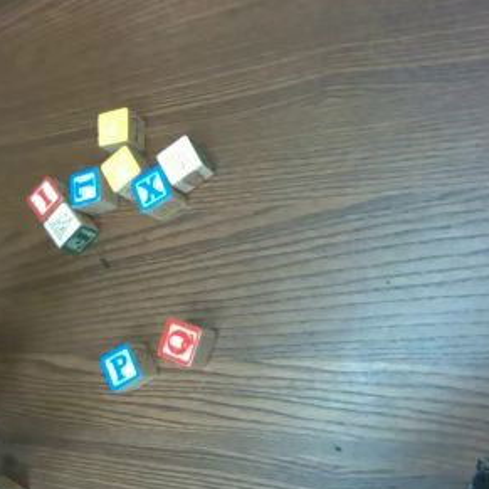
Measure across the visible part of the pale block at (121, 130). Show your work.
Physical span ≈ 3.9 cm
Endpoints: (98, 130), (143, 130)
Apparent span = 143 - 98 = 45 px
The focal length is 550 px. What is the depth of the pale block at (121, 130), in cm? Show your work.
Depth = focal length × physical span / apparent span = 550 × 3.9 / 45 = 47.7 cm
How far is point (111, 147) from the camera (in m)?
0.465
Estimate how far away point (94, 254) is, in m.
0.489
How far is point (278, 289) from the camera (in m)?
0.416
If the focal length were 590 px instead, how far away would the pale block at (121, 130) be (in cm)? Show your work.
Depth = focal length × physical span / apparent span = 590 × 3.9 / 45 = 51.1 cm
